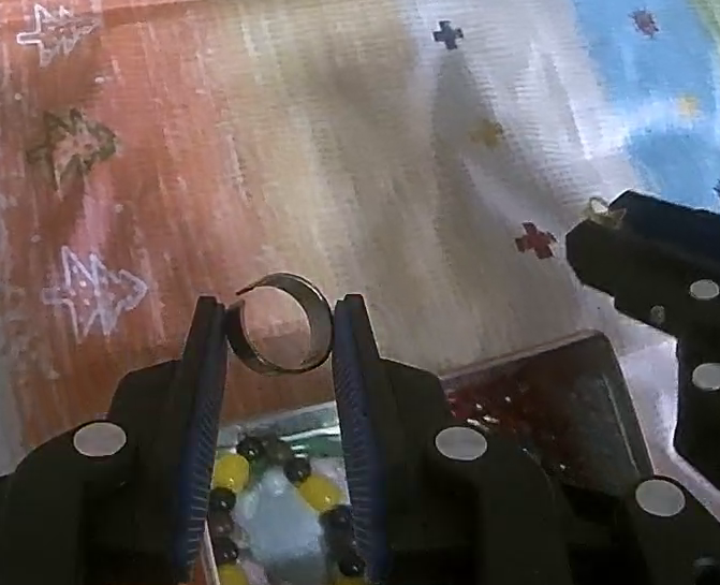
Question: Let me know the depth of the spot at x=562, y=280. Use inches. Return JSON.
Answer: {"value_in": 11}

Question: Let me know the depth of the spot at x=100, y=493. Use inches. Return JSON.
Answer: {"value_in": 3}

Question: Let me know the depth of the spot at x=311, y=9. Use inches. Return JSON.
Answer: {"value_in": 12}

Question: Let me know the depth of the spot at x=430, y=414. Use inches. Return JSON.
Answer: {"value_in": 4}

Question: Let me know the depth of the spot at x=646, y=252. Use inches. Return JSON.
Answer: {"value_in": 6}

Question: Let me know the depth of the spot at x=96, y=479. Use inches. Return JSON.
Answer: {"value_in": 3}

